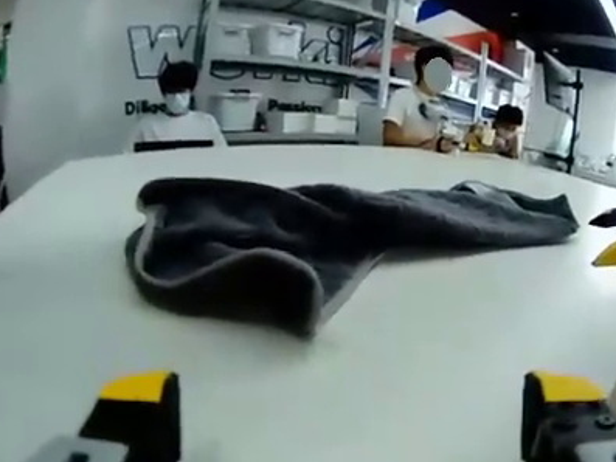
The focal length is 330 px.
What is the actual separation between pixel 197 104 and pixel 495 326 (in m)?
2.687

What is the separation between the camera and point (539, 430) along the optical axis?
0.199 ft

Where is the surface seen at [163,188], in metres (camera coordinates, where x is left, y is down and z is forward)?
(0.156, -0.044, 0.323)

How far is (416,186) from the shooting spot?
0.689 m

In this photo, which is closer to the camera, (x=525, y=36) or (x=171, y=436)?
(x=171, y=436)

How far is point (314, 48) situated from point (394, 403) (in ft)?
12.679

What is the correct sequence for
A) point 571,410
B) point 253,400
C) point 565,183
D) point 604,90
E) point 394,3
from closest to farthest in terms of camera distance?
point 571,410 → point 253,400 → point 565,183 → point 394,3 → point 604,90

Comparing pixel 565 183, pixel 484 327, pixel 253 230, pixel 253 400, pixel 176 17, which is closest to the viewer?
pixel 253 400

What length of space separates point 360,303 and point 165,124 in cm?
184.5

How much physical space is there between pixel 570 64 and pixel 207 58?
6.291 m

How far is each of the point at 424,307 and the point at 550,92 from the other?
2.280 m

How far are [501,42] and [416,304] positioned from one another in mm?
6541

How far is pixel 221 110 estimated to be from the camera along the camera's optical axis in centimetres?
245.4

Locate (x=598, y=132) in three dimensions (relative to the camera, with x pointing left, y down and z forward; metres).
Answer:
(-5.184, -1.854, 3.970)

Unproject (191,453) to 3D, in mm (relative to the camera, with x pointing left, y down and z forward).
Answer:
(60, 103, 120)

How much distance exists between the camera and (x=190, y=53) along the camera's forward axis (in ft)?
9.402

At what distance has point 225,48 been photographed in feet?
7.672

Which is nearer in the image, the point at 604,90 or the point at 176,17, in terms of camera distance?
the point at 176,17

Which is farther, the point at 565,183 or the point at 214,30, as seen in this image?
the point at 214,30

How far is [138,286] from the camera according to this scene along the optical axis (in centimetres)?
25.6

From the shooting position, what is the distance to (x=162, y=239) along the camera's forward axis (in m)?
0.276

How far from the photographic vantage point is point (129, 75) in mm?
2620

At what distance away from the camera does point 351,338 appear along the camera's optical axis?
21.1 cm
